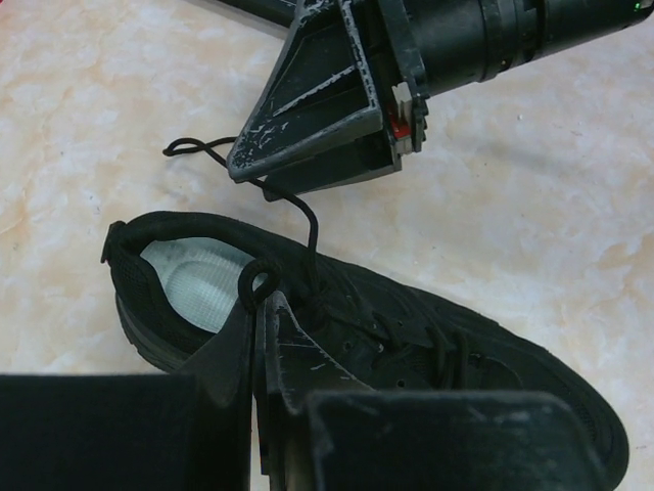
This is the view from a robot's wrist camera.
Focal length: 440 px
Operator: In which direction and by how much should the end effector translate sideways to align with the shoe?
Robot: 68 mm to the right
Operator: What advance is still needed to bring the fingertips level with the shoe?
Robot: approx. 16 mm
